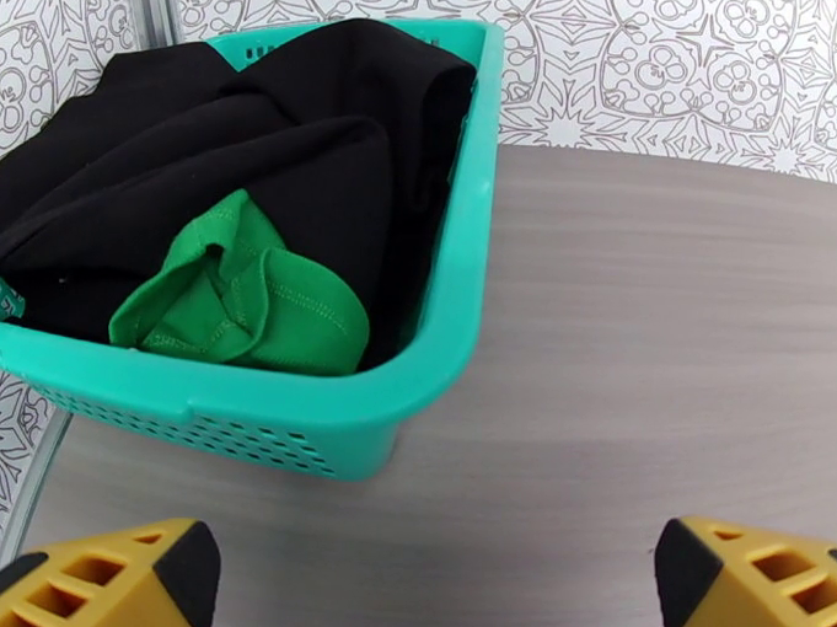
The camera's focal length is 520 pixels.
1. How far apart sideways are the gripper tips and the green cloth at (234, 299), and in what direction? Report lengths in centimeters. Use signs: + is right.
-6.8
2. Homework: in the wrist camera image, how far above or below the gripper axis is the black garment at (339, 128)? Report lengths in centimeters. Positive means down.
-5.9
3. For the next grasp on the black garment at (339, 128), shift left or shift right?
left
